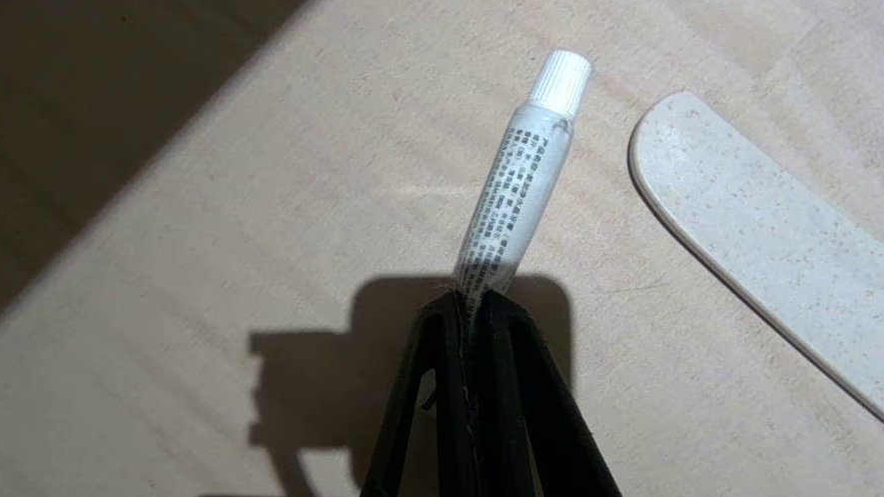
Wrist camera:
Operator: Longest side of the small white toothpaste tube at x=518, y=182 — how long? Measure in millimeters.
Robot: Roughly 50 mm at its longest.
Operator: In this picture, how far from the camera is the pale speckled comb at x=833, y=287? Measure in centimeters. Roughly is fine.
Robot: Looks like 12 cm.
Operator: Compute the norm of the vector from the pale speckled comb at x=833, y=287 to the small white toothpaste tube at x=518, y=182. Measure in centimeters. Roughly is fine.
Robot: roughly 6 cm
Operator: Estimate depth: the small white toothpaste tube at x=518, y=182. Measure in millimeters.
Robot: The camera is 120 mm from the small white toothpaste tube at x=518, y=182.
